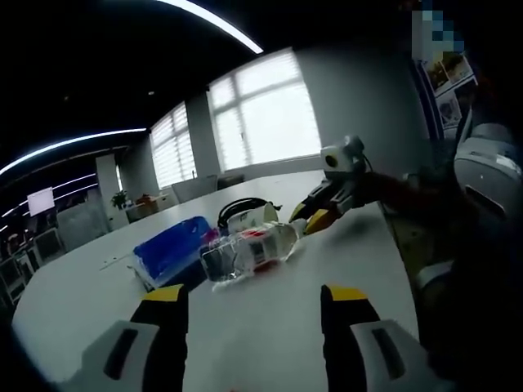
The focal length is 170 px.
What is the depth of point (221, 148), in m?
3.014
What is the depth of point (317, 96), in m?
1.927
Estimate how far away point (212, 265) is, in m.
0.214
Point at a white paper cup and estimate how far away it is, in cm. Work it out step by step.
Location: (248, 220)
Opposite edges: (227, 225), (275, 211)
Size in the image = √((275 - 227)² + (225 - 211)²) = 50 px
Actual size ≈ 9.9 cm
Depth = focal length × actual size / size in the image = 170 × 9.9 / 50 = 33.7 cm
